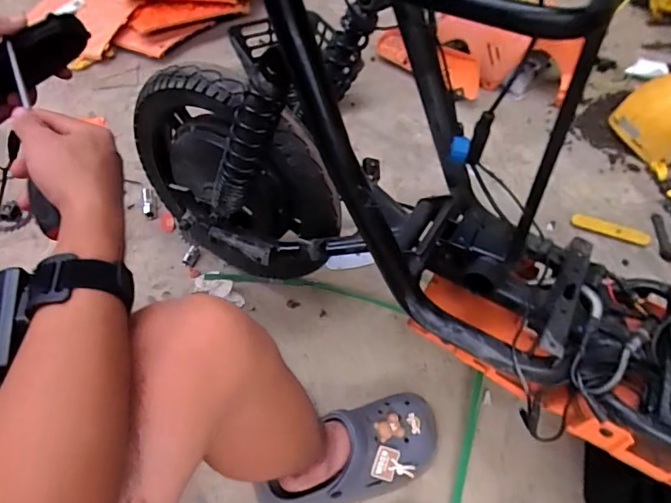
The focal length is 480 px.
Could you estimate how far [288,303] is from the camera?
86.2cm

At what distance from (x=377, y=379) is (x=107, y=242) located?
57.4cm

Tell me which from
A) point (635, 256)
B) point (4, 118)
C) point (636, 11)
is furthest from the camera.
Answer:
point (636, 11)

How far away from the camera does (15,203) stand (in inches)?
36.52

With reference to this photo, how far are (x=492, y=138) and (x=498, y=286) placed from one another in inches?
24.51

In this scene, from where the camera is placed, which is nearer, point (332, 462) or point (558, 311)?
point (558, 311)

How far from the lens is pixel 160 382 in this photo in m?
0.296

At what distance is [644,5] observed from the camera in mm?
1556

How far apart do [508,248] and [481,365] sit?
0.143 meters

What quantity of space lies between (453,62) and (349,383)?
2.741 feet

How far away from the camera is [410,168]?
1070mm

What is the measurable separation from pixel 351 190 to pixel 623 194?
87.4cm

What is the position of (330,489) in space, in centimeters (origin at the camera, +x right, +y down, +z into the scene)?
(-0.9, 31.7, 64.6)

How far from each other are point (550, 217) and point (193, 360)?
90.2 centimetres

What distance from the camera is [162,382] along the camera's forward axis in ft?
0.971

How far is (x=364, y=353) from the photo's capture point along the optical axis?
0.810 metres

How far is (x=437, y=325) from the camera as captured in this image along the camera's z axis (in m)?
0.552

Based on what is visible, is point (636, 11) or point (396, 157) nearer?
point (396, 157)

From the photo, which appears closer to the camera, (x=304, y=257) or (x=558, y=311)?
(x=558, y=311)

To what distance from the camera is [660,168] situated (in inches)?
44.15

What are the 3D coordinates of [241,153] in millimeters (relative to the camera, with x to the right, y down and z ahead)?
(-106, -110, 520)

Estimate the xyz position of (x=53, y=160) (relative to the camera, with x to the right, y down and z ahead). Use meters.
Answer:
(-0.205, -0.066, 0.332)

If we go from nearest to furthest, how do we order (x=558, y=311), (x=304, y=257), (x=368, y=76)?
1. (x=558, y=311)
2. (x=304, y=257)
3. (x=368, y=76)
